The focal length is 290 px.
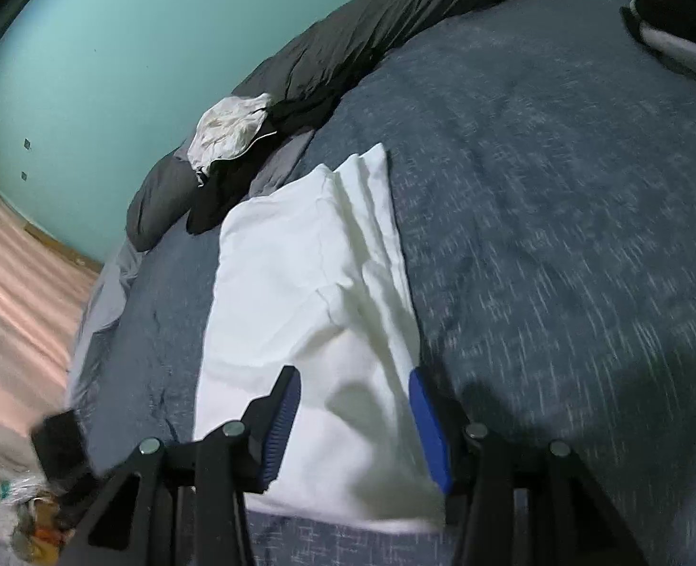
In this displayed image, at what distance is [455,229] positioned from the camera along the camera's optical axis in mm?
188

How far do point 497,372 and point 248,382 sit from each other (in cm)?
16.8

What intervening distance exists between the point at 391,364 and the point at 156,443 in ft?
0.384

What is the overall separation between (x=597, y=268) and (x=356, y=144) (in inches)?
12.37

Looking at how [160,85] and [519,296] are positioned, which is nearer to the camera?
[519,296]

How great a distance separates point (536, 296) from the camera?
0.130 metres

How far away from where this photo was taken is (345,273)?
0.195 m

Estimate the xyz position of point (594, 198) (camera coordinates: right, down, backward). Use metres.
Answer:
(0.151, -0.055, -0.127)

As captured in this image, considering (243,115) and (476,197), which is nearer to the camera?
(476,197)

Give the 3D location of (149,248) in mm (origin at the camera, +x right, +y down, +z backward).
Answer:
(-855, -160, -1049)

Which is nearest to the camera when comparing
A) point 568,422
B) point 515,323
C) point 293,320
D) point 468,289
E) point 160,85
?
point 568,422

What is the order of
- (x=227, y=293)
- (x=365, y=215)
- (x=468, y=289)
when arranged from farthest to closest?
(x=227, y=293)
(x=365, y=215)
(x=468, y=289)

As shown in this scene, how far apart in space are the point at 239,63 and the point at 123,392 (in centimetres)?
104.6

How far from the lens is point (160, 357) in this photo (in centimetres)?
40.4

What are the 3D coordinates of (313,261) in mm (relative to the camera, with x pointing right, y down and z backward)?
(-27, -16, -223)

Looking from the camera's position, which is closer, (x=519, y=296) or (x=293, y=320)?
(x=519, y=296)

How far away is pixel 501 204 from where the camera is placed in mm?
171

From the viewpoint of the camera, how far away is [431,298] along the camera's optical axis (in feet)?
0.575

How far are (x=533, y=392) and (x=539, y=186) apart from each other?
133mm

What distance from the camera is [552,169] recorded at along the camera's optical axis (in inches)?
6.15

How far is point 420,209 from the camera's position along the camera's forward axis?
219mm

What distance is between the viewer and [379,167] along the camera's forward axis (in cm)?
26.6

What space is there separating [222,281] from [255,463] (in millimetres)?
269
